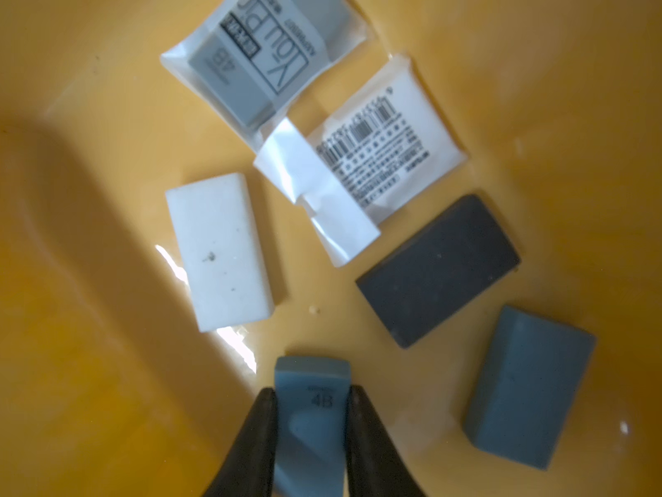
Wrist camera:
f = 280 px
If the picture were mirrored top-to-bottom, would the blue-grey eraser near x=311, y=375 then sit nearer the bottom edge than the white eraser near x=220, y=252?
Answer:
no
If you cropped rows off the top of the photo one at a time, which of the white eraser near x=220, y=252 or the blue-grey eraser near x=311, y=375 would disappear first?
Answer:
the white eraser
